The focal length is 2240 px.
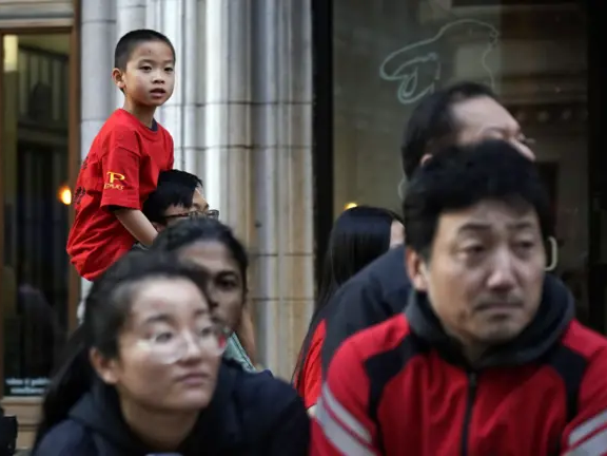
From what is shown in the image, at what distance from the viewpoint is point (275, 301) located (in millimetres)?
13916

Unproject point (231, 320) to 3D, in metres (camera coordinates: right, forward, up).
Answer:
(-0.19, 5.83, -0.24)

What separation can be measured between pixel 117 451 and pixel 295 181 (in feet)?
30.9

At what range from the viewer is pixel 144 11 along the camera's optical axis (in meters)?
14.1

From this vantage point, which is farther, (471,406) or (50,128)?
(50,128)

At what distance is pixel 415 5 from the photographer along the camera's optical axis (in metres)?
15.0

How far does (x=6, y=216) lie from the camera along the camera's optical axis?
1524cm

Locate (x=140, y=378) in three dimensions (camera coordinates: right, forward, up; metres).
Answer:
(-0.33, 4.50, -0.30)

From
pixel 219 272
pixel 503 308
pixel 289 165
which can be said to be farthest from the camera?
pixel 289 165

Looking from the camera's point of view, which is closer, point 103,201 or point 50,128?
point 103,201

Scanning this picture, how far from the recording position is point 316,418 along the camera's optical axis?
457 cm

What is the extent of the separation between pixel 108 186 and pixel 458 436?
4596mm

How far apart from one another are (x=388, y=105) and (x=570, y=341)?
10.8 meters

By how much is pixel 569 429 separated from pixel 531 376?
13 cm

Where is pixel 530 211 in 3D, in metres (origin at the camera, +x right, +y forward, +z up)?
(0.42, 4.13, 0.03)

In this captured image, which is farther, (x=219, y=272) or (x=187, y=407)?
(x=219, y=272)

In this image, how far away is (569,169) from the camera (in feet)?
48.6

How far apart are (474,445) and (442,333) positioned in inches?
9.4

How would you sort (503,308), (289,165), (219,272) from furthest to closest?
(289,165) > (219,272) > (503,308)

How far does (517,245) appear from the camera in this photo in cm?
410

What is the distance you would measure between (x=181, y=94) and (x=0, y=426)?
26.4 feet

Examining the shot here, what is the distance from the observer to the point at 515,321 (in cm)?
410

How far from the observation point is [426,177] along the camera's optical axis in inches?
168
